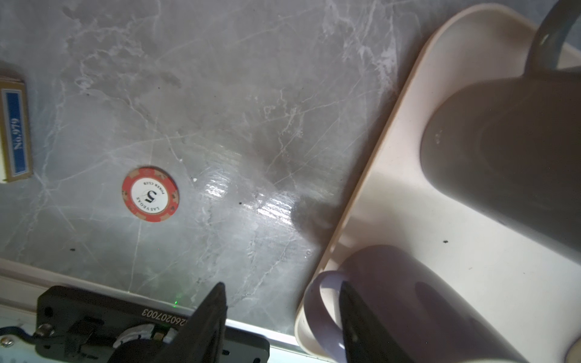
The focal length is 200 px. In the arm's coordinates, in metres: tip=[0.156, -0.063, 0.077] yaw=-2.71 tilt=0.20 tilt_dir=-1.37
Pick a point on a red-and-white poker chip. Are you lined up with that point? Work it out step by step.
Red-and-white poker chip: at (150, 194)
Where the gripper would land: (277, 221)
Offset right in the picture ≈ -0.094 m
Offset up in the picture ≈ 0.023 m
Picture right, in the arm's axes = (cos(yaw), sin(yaw)) = (cos(-2.71), sin(-2.71)) = (-0.908, -0.418)
Picture up, in the arm's axes = (-sin(yaw), cos(yaw)) = (0.418, -0.908)
Move = offset right * picture right + offset up * picture up = -0.094 * (-0.908, -0.418) + 0.023 * (0.418, -0.908) = (0.095, 0.018) m
Target = tip + move = (0.156, -0.063) + (0.095, 0.018) = (0.251, -0.045) m
Distance to move = sqrt(0.095^2 + 0.018^2) = 0.097 m
Lined up (within 0.02 m)? 0.097 >= 0.02, so no
